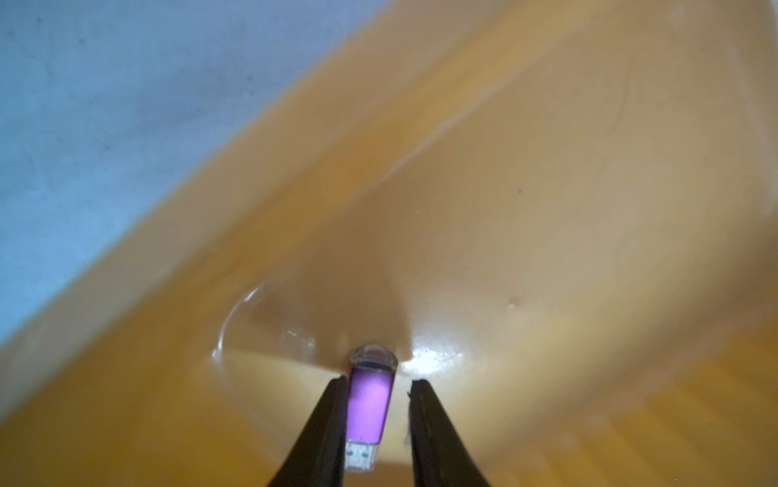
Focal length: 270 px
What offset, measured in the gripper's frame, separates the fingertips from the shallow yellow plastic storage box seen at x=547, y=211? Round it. right by 6 cm, up by 5 cm, forward by 3 cm
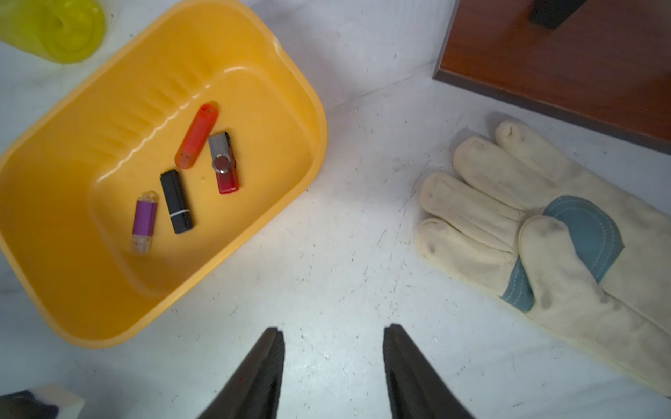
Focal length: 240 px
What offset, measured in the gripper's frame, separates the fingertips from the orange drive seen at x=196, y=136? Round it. left by 13 cm, up by 4 cm, forward by 17 cm
